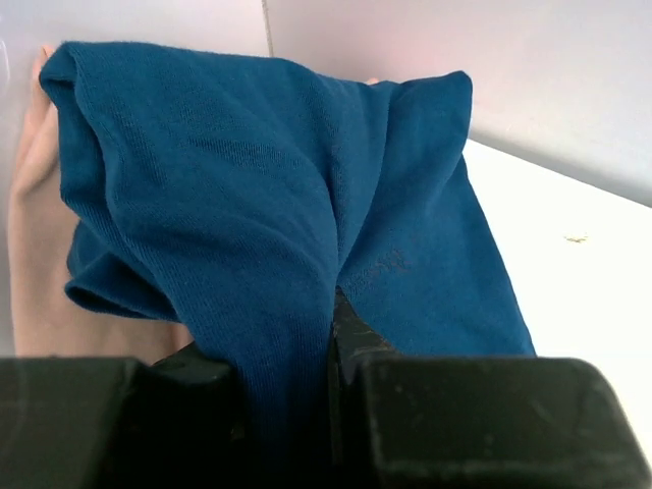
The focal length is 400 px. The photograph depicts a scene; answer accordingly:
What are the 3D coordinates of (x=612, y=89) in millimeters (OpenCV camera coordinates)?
(206, -111, 276)

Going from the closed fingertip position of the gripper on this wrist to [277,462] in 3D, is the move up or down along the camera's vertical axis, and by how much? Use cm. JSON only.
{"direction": "down", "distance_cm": 2.7}

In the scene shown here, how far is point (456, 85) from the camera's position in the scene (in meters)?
0.222

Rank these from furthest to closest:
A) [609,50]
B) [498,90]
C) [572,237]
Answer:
[572,237] > [498,90] > [609,50]

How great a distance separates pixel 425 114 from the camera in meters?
0.211

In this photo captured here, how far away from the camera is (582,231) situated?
1.205ft

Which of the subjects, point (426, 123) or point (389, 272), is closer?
point (389, 272)

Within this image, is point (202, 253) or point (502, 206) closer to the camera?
point (202, 253)

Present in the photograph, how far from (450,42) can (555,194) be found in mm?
184

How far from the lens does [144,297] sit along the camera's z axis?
116 mm

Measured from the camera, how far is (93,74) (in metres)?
0.096

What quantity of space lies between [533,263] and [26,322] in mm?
371

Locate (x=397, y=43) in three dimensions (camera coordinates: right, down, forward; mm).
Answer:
(62, -159, 309)

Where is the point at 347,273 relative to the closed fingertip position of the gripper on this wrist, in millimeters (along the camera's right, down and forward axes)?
(18, -6, 24)

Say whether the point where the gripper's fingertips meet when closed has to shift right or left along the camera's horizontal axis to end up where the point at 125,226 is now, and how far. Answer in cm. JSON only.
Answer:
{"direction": "left", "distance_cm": 3.8}

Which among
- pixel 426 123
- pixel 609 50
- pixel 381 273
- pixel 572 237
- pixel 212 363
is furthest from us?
pixel 572 237

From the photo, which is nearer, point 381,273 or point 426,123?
point 381,273

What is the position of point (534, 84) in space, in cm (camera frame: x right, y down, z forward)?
(16.3, -12.4, 29.8)

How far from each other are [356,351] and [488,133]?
0.354 metres

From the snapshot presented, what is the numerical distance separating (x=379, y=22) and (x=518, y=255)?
23.1 cm

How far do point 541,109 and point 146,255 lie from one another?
0.339 metres

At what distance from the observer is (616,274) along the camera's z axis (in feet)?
1.178

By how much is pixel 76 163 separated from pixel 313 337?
7.8cm

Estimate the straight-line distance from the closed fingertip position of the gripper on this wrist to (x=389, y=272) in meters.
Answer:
0.053

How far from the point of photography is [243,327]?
0.271ft

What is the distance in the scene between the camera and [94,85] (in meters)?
0.096

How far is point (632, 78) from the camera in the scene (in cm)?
26.3
